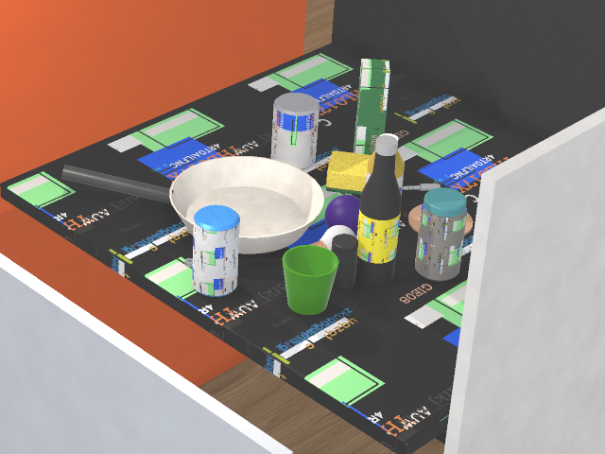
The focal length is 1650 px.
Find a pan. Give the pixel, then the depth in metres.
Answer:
(238,184), 2.658 metres

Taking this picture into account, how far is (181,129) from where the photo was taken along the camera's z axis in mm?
2812

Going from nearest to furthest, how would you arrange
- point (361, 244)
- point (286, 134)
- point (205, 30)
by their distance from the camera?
point (361, 244) → point (286, 134) → point (205, 30)

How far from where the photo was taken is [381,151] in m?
2.347

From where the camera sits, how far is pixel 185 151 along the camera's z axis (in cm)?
274.9

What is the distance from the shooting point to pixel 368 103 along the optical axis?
266.9 cm

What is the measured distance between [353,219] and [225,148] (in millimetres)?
347

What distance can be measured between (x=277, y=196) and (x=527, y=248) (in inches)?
28.70

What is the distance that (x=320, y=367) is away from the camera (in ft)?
7.475

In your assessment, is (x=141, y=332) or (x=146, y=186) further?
(x=141, y=332)

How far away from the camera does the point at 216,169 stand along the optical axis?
8.680 ft

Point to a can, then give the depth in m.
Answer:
(295, 130), 2.671 m

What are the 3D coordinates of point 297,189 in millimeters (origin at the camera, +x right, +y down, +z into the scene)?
(-8, -59, 2630)

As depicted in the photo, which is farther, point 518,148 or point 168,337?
point 168,337

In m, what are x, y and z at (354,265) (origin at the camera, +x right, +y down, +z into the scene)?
(0.076, 0.056, 2.426)

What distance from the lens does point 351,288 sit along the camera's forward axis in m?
2.444

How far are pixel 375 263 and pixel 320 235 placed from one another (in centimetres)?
15.7

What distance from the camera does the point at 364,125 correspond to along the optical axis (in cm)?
269.1

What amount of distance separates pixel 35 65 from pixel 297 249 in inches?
24.31
